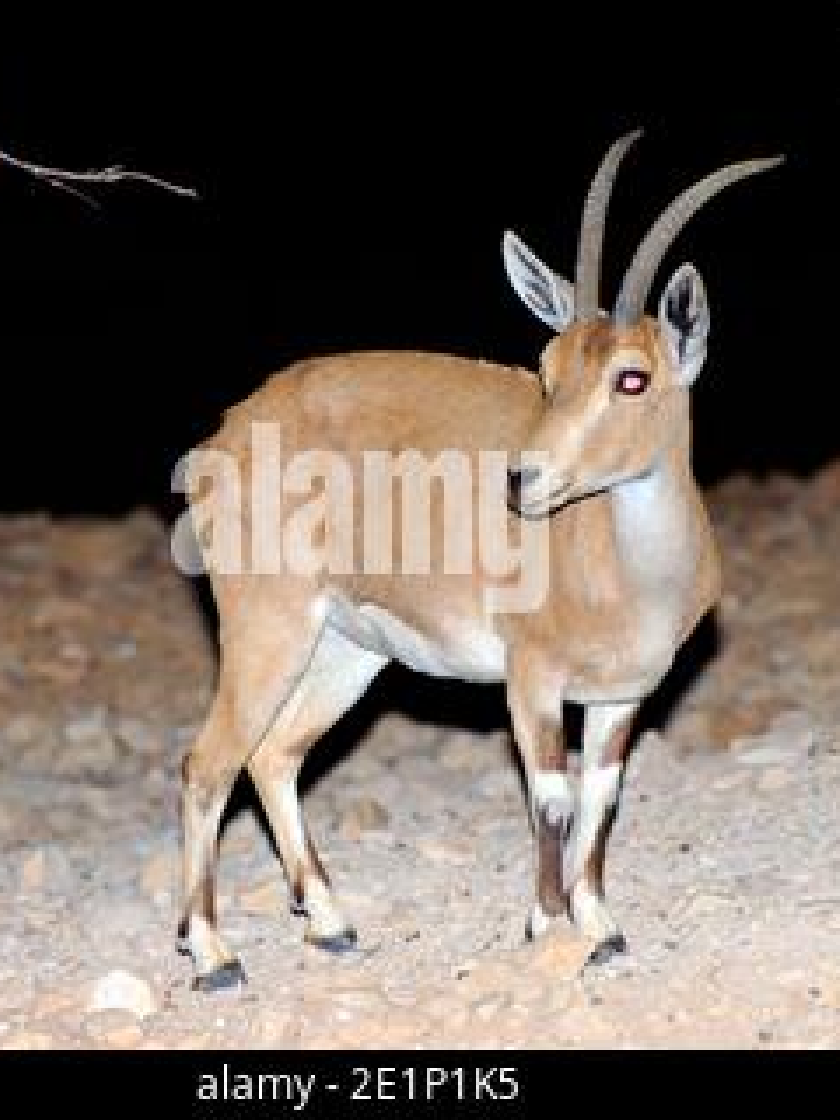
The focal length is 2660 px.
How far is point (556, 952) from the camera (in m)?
7.480
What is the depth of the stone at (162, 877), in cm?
917.2
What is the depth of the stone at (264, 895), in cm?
895.3
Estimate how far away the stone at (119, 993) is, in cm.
768.4
